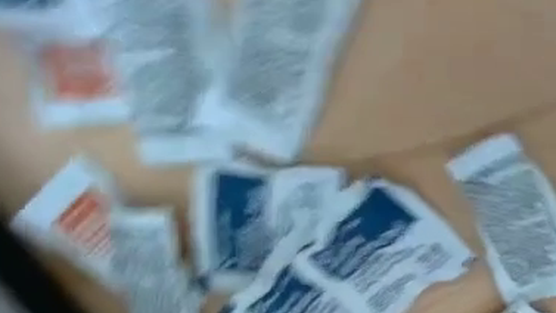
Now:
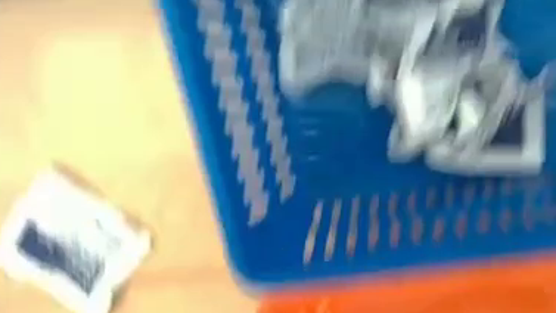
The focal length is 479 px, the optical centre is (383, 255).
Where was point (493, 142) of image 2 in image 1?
out of view
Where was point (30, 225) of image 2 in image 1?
out of view
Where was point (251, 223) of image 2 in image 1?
out of view
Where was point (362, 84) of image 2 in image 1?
out of view
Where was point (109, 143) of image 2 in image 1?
out of view
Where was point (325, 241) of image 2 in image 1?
out of view
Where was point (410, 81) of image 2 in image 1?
out of view
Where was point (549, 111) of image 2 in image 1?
out of view
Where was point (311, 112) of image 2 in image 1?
out of view
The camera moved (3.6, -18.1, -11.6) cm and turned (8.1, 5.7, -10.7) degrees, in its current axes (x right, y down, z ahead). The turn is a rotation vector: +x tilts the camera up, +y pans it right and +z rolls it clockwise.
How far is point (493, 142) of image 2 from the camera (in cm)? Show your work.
In image 1: out of view, so can't triangulate
Depth by eye: about 17.0 cm
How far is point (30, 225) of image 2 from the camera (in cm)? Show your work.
In image 1: out of view, so can't triangulate
Depth by eye: about 19.0 cm
